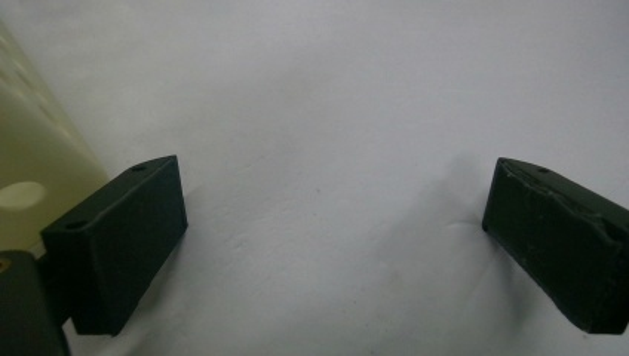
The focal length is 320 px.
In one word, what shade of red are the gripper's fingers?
Black
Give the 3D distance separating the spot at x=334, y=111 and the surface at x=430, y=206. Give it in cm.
4.6 cm
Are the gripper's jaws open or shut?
The gripper's jaws are open.
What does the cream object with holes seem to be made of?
Rigid plastic
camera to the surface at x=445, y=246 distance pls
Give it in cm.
9.6 cm
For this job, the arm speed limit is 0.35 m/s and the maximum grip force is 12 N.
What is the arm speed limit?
0.35 m/s
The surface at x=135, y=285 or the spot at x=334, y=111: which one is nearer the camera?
The surface at x=135, y=285
